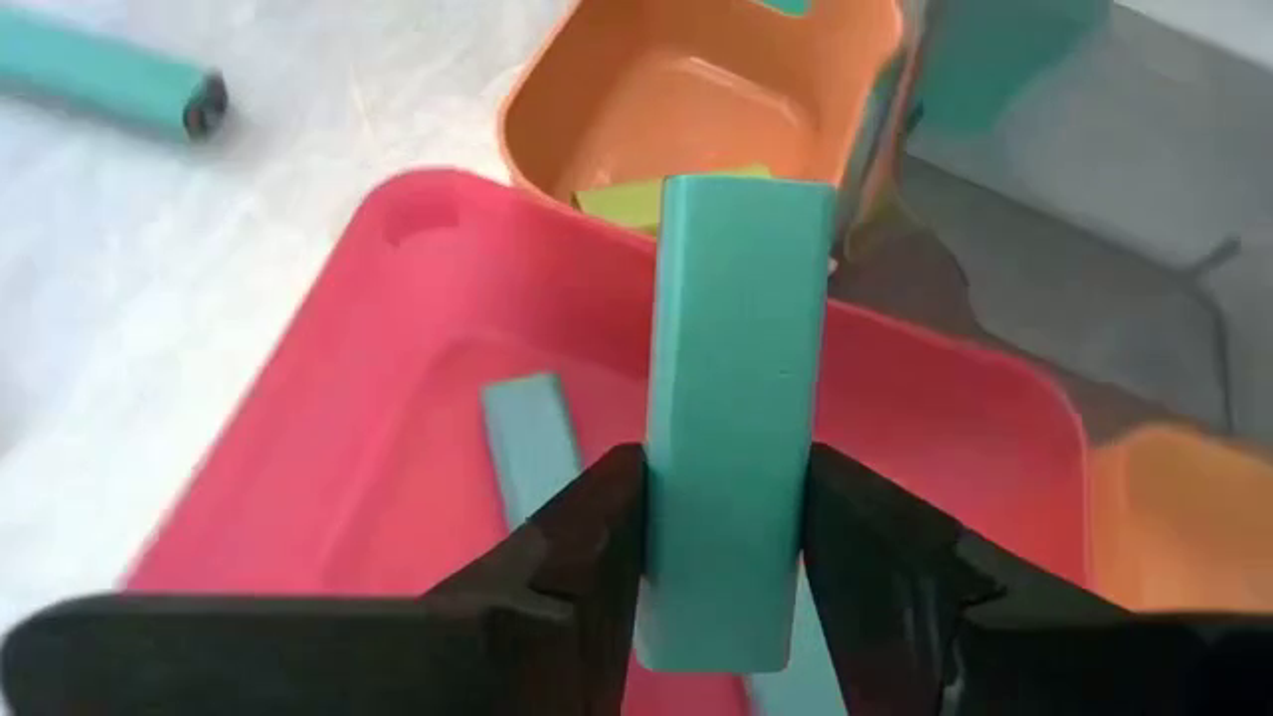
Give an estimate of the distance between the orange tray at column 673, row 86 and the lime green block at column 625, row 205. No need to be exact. I'd say 9 centimetres.
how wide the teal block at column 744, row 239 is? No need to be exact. Around 2 centimetres, I'd say.
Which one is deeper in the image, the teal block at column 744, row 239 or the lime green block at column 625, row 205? The lime green block.
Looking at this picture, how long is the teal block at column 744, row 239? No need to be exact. That's around 7 centimetres.
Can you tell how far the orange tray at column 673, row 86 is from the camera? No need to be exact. 28 centimetres.
